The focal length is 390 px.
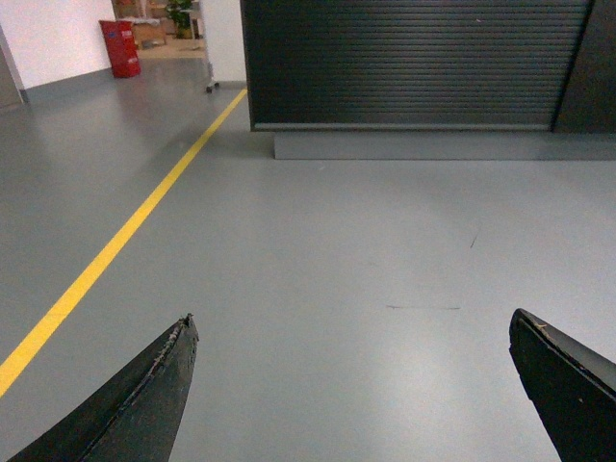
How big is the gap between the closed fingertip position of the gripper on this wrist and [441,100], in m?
1.708

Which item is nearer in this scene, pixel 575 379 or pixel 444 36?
pixel 575 379

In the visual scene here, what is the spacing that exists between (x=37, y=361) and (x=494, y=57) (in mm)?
1797

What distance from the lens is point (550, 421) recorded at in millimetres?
84

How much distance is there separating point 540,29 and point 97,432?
74.18 inches

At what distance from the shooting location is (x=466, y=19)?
1.466 metres

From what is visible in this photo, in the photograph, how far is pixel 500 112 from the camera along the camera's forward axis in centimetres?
163.5

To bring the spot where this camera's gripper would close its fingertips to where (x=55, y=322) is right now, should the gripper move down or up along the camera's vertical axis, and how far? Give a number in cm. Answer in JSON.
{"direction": "down", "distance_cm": 18.0}

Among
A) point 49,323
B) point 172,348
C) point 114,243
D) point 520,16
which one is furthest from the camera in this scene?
point 520,16

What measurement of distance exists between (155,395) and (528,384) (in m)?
0.086

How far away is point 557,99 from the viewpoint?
63.38 inches

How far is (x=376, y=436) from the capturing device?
0.664 meters

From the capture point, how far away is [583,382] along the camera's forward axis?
74 millimetres

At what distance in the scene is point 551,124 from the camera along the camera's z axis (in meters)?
1.659

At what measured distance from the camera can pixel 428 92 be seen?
62.88 inches

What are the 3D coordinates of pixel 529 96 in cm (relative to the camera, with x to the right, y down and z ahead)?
(90.0, -59.6, 160.4)

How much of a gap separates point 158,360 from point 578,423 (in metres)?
0.087

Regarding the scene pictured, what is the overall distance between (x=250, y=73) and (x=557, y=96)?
129.2cm

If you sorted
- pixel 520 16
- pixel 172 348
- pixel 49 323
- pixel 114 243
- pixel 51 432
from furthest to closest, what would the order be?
pixel 520 16 → pixel 114 243 → pixel 49 323 → pixel 172 348 → pixel 51 432

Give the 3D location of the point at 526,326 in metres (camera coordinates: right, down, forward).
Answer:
(0.051, 0.022, 0.091)

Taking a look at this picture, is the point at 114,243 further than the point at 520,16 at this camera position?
No

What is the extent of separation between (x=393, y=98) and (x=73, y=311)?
4.517 ft

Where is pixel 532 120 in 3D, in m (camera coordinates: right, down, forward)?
(0.940, -0.509, 1.653)

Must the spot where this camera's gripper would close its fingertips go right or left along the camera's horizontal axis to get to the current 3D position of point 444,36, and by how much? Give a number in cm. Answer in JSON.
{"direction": "right", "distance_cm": 49.1}

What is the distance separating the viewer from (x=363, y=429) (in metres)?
0.674

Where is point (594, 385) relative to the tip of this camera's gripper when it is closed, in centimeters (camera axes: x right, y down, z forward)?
(4.4, 0.6, -2.9)
